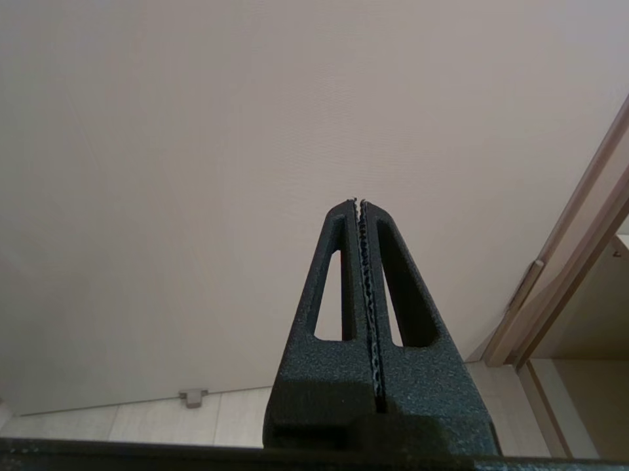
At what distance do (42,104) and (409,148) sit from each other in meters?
0.392

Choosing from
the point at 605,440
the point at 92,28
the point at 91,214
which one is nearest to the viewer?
the point at 92,28

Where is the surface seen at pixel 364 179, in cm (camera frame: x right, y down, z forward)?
(5.9, -6.9, 52.1)

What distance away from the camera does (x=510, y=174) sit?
1.771ft

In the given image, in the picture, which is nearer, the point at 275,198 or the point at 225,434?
the point at 275,198

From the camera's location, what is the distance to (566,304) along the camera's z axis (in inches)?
28.75

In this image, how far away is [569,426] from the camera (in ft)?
2.381

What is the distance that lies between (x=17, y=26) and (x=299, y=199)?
32.2 cm

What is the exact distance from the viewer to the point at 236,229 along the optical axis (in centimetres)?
55.0

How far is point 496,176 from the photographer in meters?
0.539

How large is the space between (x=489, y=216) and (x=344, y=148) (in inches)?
9.34

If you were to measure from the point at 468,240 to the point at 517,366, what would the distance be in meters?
0.404

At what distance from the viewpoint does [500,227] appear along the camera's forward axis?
1.969ft

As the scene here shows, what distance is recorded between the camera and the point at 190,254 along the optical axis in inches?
22.42

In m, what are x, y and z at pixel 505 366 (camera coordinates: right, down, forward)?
(0.384, 0.264, 0.857)

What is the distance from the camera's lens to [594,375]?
810 mm

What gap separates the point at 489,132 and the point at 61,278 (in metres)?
0.584

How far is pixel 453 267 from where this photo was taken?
0.645 metres

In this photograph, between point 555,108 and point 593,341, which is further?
point 593,341

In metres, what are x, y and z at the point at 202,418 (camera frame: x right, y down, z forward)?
(-0.209, 0.337, 0.779)

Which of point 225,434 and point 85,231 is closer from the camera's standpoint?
point 85,231

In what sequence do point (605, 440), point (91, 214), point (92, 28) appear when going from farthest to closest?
point (605, 440), point (91, 214), point (92, 28)

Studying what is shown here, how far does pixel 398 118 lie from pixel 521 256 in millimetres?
325
